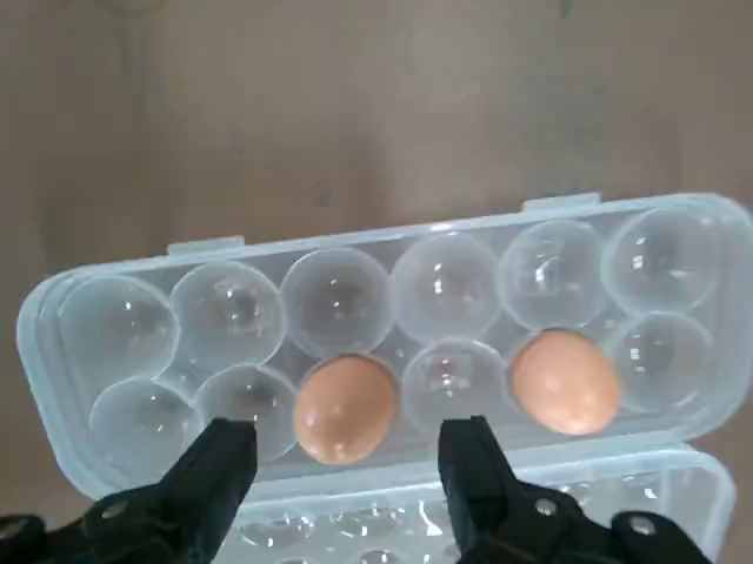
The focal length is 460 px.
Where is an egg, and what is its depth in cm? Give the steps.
Position in the image: (566, 381)
Edges: (533, 418), (600, 351)
Apparent span = √((600 − 533)² + (418 − 351)²) = 95 px
True span ≈ 4.1 cm
Distance = focal length × true span ÷ apparent span = 460 × 4.1 ÷ 95 = 19.9 cm
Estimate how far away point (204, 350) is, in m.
0.209
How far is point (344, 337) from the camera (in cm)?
20.7
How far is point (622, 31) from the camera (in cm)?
20.1
